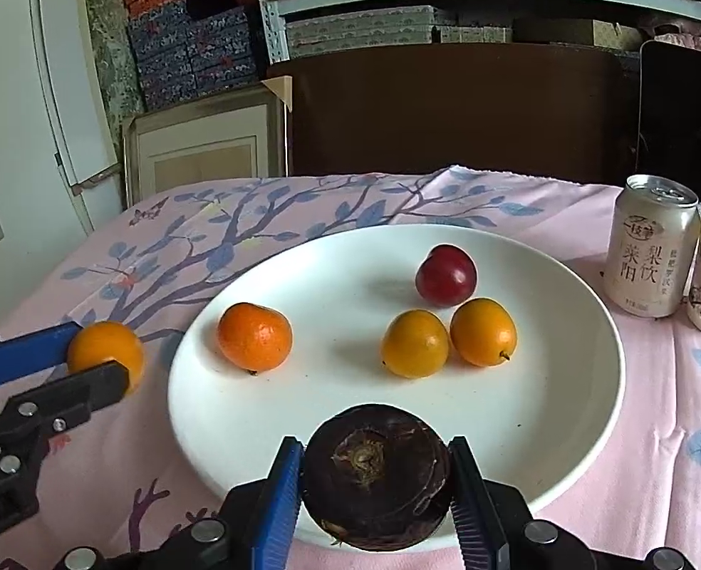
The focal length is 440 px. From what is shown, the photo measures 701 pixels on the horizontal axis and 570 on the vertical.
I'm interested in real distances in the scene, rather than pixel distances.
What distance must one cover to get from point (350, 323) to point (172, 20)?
1.399 metres

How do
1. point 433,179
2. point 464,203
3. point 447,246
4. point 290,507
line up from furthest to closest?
point 433,179 → point 464,203 → point 447,246 → point 290,507

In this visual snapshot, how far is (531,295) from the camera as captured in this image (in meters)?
0.273

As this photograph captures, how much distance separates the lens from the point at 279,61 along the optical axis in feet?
3.581

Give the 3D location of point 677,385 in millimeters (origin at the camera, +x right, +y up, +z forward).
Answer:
(194, -54, 203)

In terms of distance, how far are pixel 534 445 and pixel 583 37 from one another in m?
1.024

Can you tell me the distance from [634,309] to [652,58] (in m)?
0.758

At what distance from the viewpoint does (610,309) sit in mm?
273

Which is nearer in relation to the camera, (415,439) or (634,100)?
(415,439)

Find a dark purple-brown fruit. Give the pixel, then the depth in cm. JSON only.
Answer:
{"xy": [376, 478], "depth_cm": 9.9}

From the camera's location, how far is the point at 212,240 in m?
0.457

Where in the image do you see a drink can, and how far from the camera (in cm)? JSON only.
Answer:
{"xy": [651, 248], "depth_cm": 23.3}

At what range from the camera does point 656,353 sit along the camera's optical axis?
0.229 m

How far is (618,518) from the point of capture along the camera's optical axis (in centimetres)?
15.0

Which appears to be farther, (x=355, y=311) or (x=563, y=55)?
(x=563, y=55)

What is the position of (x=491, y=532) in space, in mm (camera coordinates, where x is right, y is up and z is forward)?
(26, -46, 70)

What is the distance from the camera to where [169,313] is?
34.7 cm

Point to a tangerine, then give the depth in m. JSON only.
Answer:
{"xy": [253, 338], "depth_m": 0.242}

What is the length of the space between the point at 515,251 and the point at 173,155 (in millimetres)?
1226

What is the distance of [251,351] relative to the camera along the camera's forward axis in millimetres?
244

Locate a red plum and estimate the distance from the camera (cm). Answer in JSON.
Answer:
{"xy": [444, 275], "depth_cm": 27.3}
